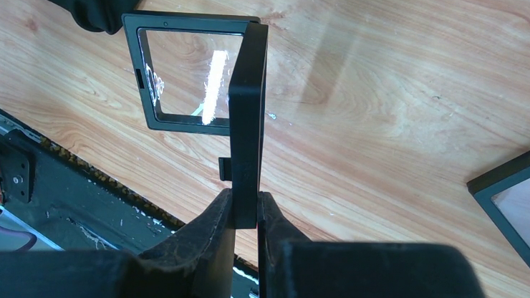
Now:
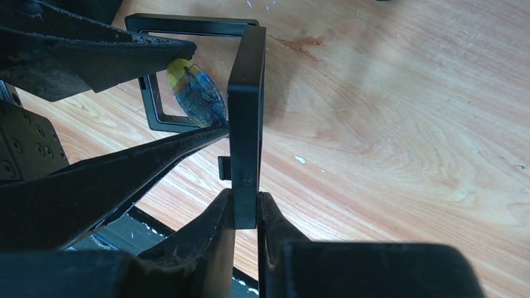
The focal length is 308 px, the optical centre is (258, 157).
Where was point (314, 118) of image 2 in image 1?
[281, 77]
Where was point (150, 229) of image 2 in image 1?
[140, 212]
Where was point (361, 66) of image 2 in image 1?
[313, 30]
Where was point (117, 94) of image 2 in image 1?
[125, 77]
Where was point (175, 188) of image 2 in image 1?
[165, 161]
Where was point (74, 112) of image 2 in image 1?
[87, 98]
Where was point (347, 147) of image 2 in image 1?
[308, 99]
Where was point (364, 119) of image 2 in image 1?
[319, 73]
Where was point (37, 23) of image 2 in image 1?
moved
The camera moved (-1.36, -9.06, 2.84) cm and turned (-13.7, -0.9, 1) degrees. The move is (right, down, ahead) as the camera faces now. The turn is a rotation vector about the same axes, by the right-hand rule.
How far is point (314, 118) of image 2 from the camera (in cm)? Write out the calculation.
In image 1: (281, 77)
Lens distortion: small
Corrected for the turn = (281, 77) rotated by (13.7, 0.9, -1) degrees = (286, -9)
Parallax in y = -9 - 118 = -127 px
Pixels from centre = -9 - 157 = -166 px
Depth = (focal length * move down - pixels from centre * move ahead) / parallax = (308 * (-9.06) - (-166) * 2.84) / (-127) = (-2790.48 - (-471.44)) / (-127) = -2319.04 / (-127) = 18.3 cm
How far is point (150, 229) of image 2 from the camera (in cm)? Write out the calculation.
In image 1: (140, 212)
Lens distortion: small
Corrected for the turn = (140, 212) rotated by (13.7, 0.9, -1) degrees = (147, 140)
Parallax in y = 140 - 229 = -89 px
Pixels from centre = 140 - 157 = -17 px
Depth = (focal length * move down - pixels from centre * move ahead) / parallax = (308 * (-9.06) - (-17) * 2.84) / (-89) = (-2790.48 - (-48.28)) / (-89) = -2742.2 / (-89) = 30.8 cm
